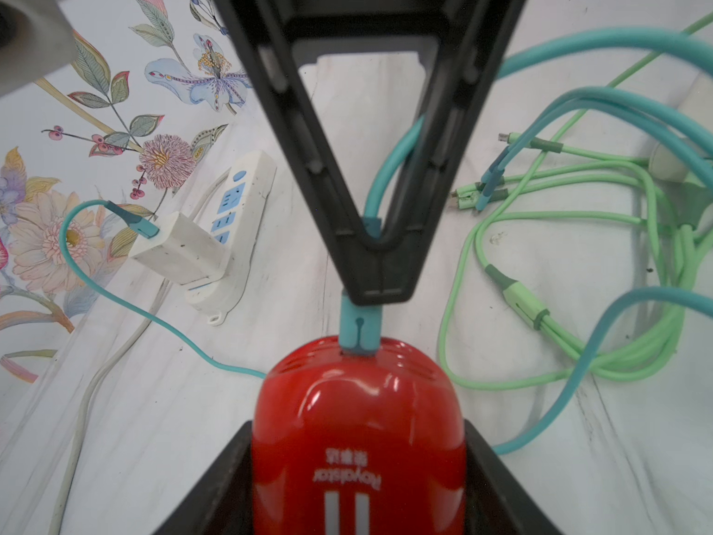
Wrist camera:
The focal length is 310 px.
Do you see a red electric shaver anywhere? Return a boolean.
true

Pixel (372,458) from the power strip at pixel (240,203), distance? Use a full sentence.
Between pixel (372,458) and the power strip at pixel (240,203), the distance is 31.1 centimetres.

